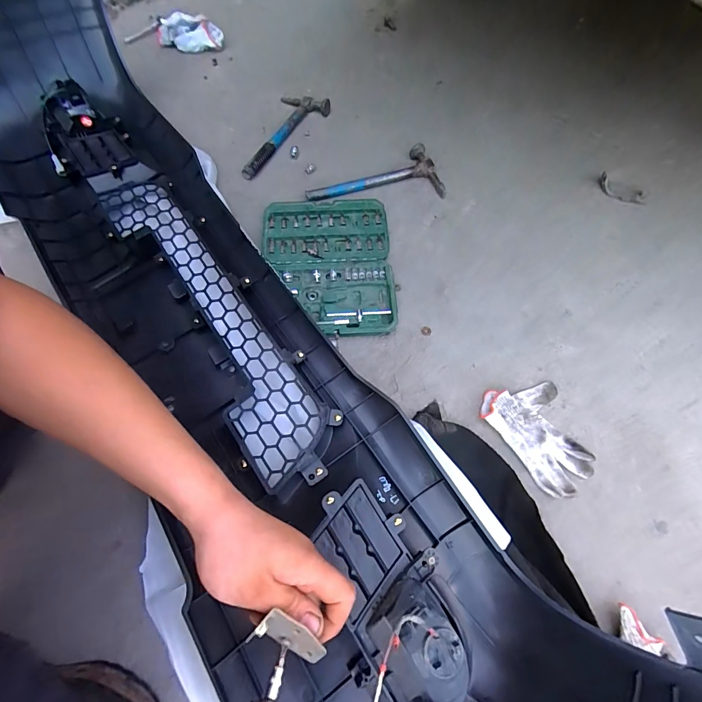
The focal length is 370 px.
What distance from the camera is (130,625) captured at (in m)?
0.483

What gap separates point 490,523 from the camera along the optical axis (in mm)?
485

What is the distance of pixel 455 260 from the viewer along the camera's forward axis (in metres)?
0.720

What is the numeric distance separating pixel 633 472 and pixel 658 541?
0.093 metres

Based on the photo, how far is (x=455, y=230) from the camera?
0.747 metres

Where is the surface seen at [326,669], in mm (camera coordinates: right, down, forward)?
(-28, 363, 427)

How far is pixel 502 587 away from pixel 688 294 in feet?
2.175

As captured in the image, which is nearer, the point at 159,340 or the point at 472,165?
the point at 159,340

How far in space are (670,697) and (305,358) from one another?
518mm

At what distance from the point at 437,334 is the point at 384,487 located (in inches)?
10.97

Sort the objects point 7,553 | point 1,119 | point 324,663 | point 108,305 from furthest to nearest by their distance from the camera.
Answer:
point 1,119 > point 108,305 > point 7,553 > point 324,663

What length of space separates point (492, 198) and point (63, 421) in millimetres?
827

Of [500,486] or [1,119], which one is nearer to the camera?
[500,486]

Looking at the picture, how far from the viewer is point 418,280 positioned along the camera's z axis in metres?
0.691

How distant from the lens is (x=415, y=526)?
48.9 centimetres

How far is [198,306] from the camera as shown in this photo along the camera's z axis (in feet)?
1.935

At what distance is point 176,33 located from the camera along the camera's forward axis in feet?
2.623

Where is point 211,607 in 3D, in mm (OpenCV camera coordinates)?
(-165, 304, 444)

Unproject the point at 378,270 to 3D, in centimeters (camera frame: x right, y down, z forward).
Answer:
(4.9, -14.3, 66.7)

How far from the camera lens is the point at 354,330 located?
626mm

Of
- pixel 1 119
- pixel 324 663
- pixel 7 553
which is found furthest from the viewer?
pixel 1 119

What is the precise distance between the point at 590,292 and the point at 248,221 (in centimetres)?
66.8

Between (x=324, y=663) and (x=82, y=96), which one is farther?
(x=82, y=96)
